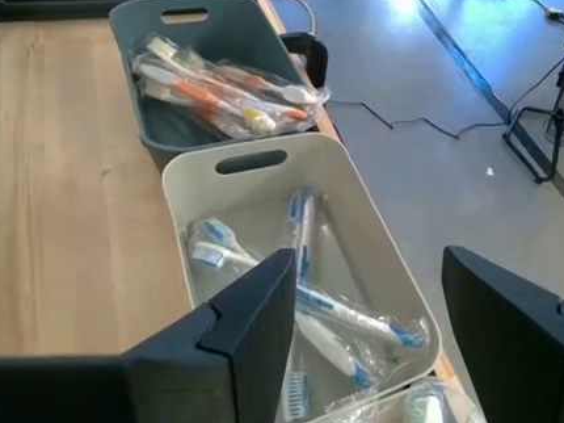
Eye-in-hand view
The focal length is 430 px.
1. If the goal is to get the grey bin @ (158, 19) nearer the photo's vertical midline, should I tap its left or right side? Answer in JSON.
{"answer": "left"}
2. To move the grey bin @ (158, 19) farther from the frame's centre, would a left or right pan of the camera help? Answer in JSON.
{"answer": "right"}
